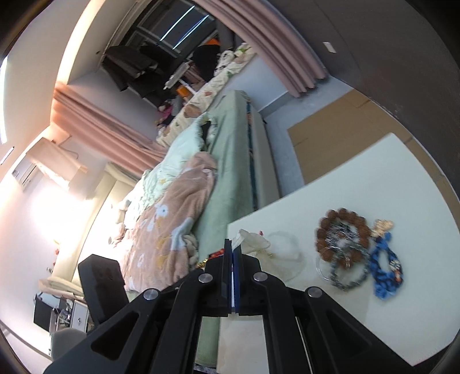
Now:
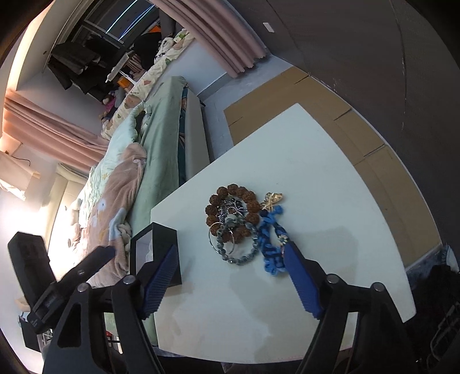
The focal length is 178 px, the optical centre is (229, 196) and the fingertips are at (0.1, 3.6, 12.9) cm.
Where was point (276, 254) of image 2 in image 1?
[387, 278]
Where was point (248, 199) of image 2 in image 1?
[360, 224]
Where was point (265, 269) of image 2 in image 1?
[375, 293]
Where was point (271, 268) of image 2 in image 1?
[382, 293]
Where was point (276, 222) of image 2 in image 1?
[389, 248]
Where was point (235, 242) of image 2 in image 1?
[347, 267]
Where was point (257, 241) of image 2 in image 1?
[368, 266]
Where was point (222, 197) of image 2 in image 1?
[330, 221]
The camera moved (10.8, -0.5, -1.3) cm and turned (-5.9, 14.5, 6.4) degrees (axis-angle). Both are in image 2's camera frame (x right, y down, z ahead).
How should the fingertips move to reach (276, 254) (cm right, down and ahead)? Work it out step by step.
Same point in image 1: (387, 278)
Lens distortion: too large to triangulate
Depth by eye ≈ 20.2 cm
Right of the camera ≈ 5.7 cm
Down from the camera ≈ 6.9 cm
From the fingertips = (right, down, depth) - fingertips = (5.7, 6.9, 20.2) - (0.1, 3.6, 12.9) = (5.6, 3.3, 7.3) cm
Would closing now pinch that exact spot? no
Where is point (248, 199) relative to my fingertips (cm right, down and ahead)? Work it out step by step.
Same point in image 1: (360, 224)
Lens distortion: too large to triangulate
Depth by eye ≈ 26.0 cm
Right of the camera = (x - centre x) · depth / focal length = (248 - 229) · 26.0 / 178 = 2.8 cm
Down from the camera = (y - centre y) · depth / focal length = (199 - 196) · 26.0 / 178 = 0.4 cm
From the fingertips = (right, down, depth) - fingertips = (2.8, 0.4, 26.0) - (0.1, 3.6, 12.9) = (2.7, -3.2, 13.1) cm
Would closing now pinch that exact spot? no
